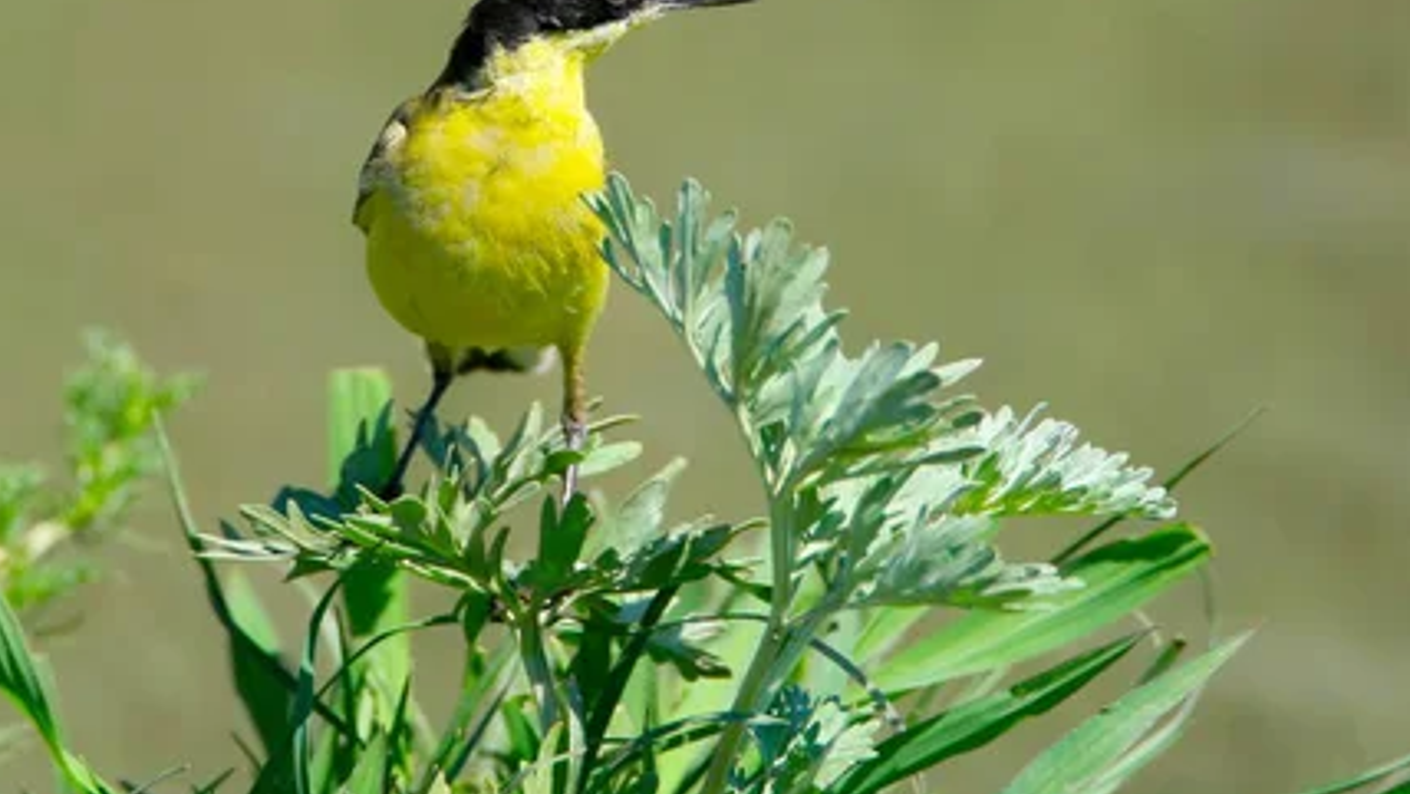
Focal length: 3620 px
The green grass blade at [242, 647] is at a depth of twenty-one inches.
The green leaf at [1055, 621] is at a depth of twenty inches.
